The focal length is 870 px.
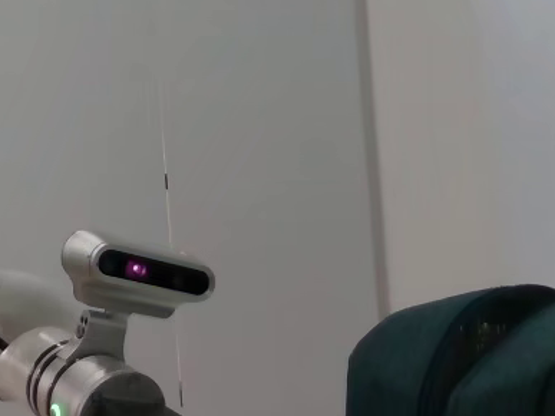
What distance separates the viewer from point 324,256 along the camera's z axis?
1517mm

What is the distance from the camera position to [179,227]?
150.5 cm

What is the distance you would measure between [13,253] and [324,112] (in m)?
0.589

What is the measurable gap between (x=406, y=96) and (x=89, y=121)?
1.794 feet

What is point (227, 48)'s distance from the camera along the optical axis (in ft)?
4.999

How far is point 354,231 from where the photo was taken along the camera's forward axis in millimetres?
1523

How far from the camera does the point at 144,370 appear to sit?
1492mm

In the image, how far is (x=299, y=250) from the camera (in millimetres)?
1515

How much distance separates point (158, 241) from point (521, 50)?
728 mm

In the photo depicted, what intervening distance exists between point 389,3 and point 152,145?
18.40 inches

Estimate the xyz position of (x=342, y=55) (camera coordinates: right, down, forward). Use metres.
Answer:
(0.115, -0.271, 1.538)

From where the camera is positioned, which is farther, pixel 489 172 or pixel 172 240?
pixel 172 240

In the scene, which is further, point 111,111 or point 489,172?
point 111,111

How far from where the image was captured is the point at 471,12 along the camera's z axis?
113.2 centimetres

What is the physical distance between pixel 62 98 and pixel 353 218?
54.7cm

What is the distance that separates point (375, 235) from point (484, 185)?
41.3 cm

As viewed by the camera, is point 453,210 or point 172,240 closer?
point 453,210

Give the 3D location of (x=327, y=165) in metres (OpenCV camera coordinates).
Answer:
(0.088, -0.075, 1.525)

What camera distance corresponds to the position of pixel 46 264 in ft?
4.890

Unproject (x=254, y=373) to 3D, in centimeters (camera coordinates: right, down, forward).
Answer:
(-4.0, 28.7, 150.6)

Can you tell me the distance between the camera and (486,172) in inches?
44.29
